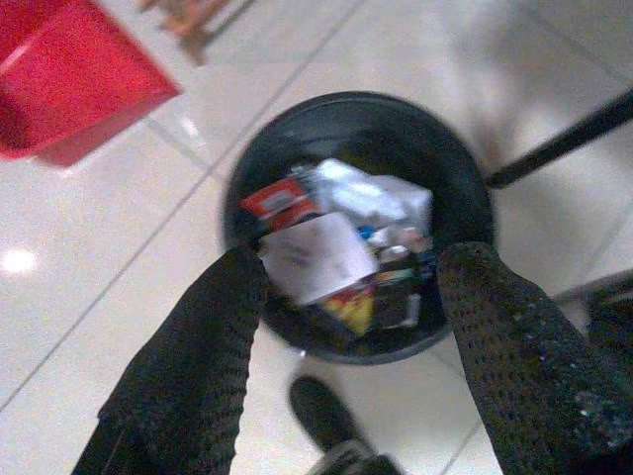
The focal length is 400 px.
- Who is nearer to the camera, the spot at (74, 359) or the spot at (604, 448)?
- the spot at (604, 448)
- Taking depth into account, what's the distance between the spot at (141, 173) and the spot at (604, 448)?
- ~650 mm
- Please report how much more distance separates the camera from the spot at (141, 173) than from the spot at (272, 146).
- ~186 mm
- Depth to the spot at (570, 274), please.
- ~599 mm
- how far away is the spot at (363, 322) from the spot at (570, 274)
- ~385 mm
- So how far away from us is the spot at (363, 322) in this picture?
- ~404 mm
